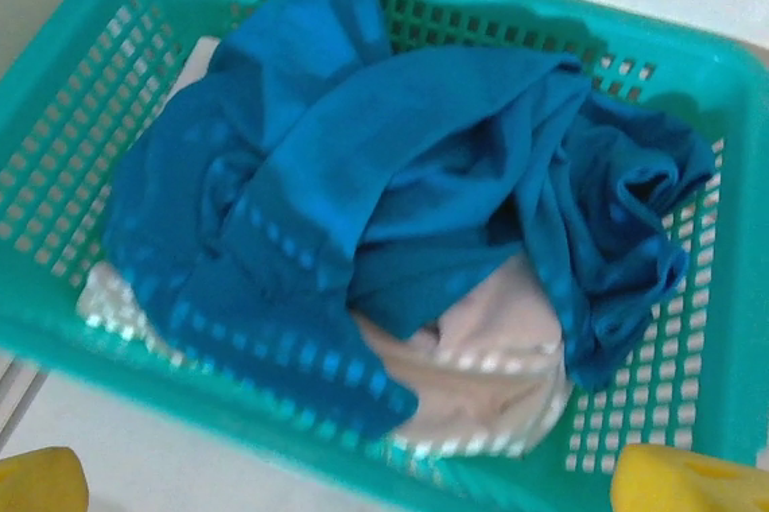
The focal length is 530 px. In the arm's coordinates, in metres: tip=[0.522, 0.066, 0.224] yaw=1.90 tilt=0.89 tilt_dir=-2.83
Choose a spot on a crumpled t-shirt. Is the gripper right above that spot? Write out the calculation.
Crumpled t-shirt: pixel (352, 183)
Going straight down, the gripper lands at: (338, 506)
Error right in the image ≈ 0.005 m
Error up in the image ≈ 0.125 m
Image right, in the arm's axes = (cos(yaw), sin(yaw)) = (cos(1.90), sin(1.90)) = (-0.323, 0.946)
Image up, in the arm's axes = (-sin(yaw), cos(yaw)) = (-0.946, -0.323)
Move = error right · image right + error up · image up = 0.005 · (-0.323, 0.946) + 0.125 · (-0.946, -0.323) = (-0.120, -0.036) m
Goal = tip + move = (0.522, 0.066) + (-0.120, -0.036) = (0.402, 0.030) m
Distance to move = √((-0.120)² + (-0.036)²) = 0.125 m
Lined up (within 0.02 m)? 0.125 ≥ 0.02, so no
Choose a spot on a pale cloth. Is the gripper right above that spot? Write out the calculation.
Pale cloth: pixel (488, 352)
Going straight down, the gripper lands at: (338, 506)
Error right in the image ≈ 0.073 m
Error up in the image ≈ 0.067 m
Image right, in the arm's axes = (cos(yaw), sin(yaw)) = (cos(1.90), sin(1.90)) = (-0.323, 0.946)
Image up, in the arm's axes = (-sin(yaw), cos(yaw)) = (-0.946, -0.323)
Move = error right · image right + error up · image up = 0.073 · (-0.323, 0.946) + 0.067 · (-0.946, -0.323) = (-0.087, 0.047) m
Goal = tip + move = (0.522, 0.066) + (-0.087, 0.047) = (0.435, 0.113) m
Distance to move = √((-0.087)² + 0.047²) = 0.099 m
Lined up (within 0.02 m)? 0.099 ≥ 0.02, so no
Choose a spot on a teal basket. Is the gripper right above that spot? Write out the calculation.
Teal basket: pixel (731, 291)
Going straight down, the gripper lands at: (338, 506)
Error right in the image ≈ 0.159 m
Error up in the image ≈ 0.076 m
Image right, in the arm's axes = (cos(yaw), sin(yaw)) = (cos(1.90), sin(1.90)) = (-0.323, 0.946)
Image up, in the arm's axes = (-sin(yaw), cos(yaw)) = (-0.946, -0.323)
Move = error right · image right + error up · image up = 0.159 · (-0.323, 0.946) + 0.076 · (-0.946, -0.323) = (-0.123, 0.126) m
Goal = tip + move = (0.522, 0.066) + (-0.123, 0.126) = (0.399, 0.192) m
Distance to move = √((-0.123)² + 0.126²) = 0.176 m
Lined up (within 0.02 m)? 0.176 ≥ 0.02, so no
